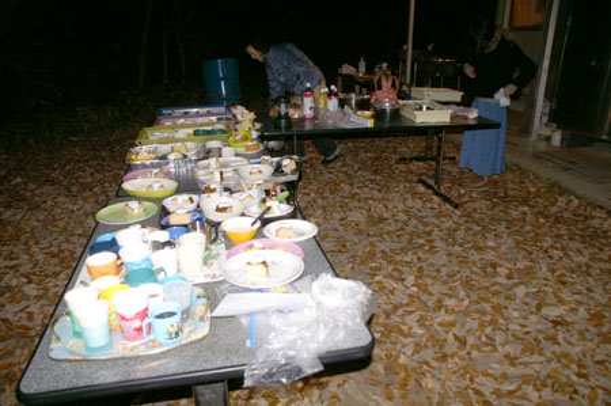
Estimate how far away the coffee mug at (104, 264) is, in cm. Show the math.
Edge pixels: (86, 268), (119, 261)
Real size ≈ 10.3 cm
Size in the image = √((119 − 86)² + (268 − 261)²) = 34 px
Focal length ≈ 460 px
Depth = focal length × real size / size in the image = 460 × 10.3 / 34 = 139.4 cm
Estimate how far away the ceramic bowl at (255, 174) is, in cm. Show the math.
Edge pixels: (237, 172), (273, 170)
Real size ≈ 17.8 cm
Size in the image = √((273 − 237)² + (172 − 170)²) = 36 px
Depth = focal length × real size / size in the image = 460 × 17.8 / 36 = 227.4 cm
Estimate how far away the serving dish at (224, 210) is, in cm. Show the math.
Edge pixels: (200, 207), (244, 207)
Real size ≈ 17.8 cm
Size in the image = 244 − 200 = 44 px
Depth = focal length × real size / size in the image = 460 × 17.8 / 44 = 186.1 cm
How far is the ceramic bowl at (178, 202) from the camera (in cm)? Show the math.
Edge pixels: (161, 204), (199, 202)
Real size ≈ 14.9 cm
Size in the image = √((199 − 161)² + (204 − 202)²) = 38 px
Depth = focal length × real size / size in the image = 460 × 14.9 / 38 = 180.4 cm
